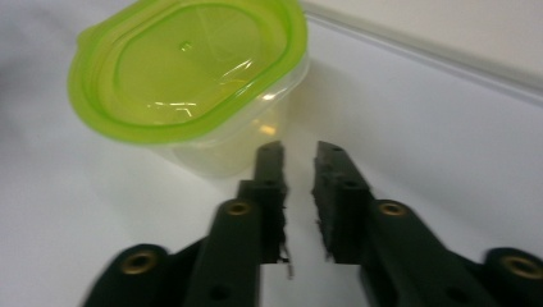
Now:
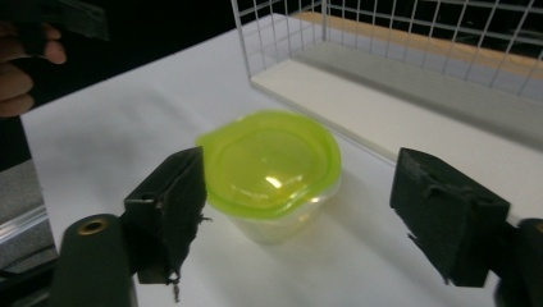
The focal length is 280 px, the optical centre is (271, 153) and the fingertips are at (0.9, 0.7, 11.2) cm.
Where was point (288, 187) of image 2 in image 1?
[230, 82]
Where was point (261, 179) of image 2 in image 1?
[187, 80]
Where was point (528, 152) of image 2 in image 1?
out of view
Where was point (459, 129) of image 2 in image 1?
out of view
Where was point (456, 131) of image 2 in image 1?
out of view
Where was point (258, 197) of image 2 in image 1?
[182, 108]
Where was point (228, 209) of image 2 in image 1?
[136, 135]
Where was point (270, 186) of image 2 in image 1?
[202, 86]
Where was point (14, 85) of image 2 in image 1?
out of view
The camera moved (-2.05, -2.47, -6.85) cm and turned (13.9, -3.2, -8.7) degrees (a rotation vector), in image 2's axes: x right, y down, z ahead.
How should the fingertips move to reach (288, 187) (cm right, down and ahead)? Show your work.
In image 1: (230, 82)
Lens distortion: small
With the camera's turn undone = (230, 82) rotated by (-13.9, 3.2, 8.7) degrees = (253, 147)
Parallax in y = 147 - 187 = -40 px
Pixels from centre = 147 - 153 = -6 px
Depth = (focal length · move down - pixels from centre · move ahead) / parallax = (280 · (-2.47) - (-6) · (-6.85)) / (-40) = (-691.6 - 41.1) / (-40) = -732.7 / (-40) = 18.3 cm
Right of the camera = (x - centre x) · depth / focal length = (288 - 271) · 18.3 / 280 = 1.1 cm
Down from the camera = (y - centre y) · depth / focal length = (187 - 153) · 18.3 / 280 = 2.2 cm
From the fingertips = (right, down, depth) - fingertips = (1.1, 2.2, 18.3) - (0.9, 0.7, 11.2) = (0.2, 1.5, 7.1) cm
Between the fingers? no
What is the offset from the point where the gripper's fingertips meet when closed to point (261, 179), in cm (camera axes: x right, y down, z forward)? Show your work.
In image 1: (187, 80)
Lens distortion: small
With the camera's turn undone = (187, 80) rotated by (-13.9, 3.2, 8.7) degrees = (213, 140)
Parallax in x = 213 - 261 = -48 px
Pixels from centre = 213 - 271 = -58 px
Depth = (focal length · move right - pixels from centre · move ahead) / parallax = (280 · (-2.05) - (-58) · (-6.85)) / (-48) = (-574 - 397.3) / (-48) = -971.3 / (-48) = 20.2 cm
Right of the camera = (x - centre x) · depth / focal length = (261 - 271) · 20.2 / 280 = -0.7 cm
Down from the camera = (y - centre y) · depth / focal length = (179 - 153) · 20.2 / 280 = 1.9 cm
From the fingertips = (right, down, depth) - fingertips = (-0.7, 1.9, 20.2) - (0.9, 0.7, 11.2) = (-1.6, 1.2, 9.0) cm
Between the fingers? no
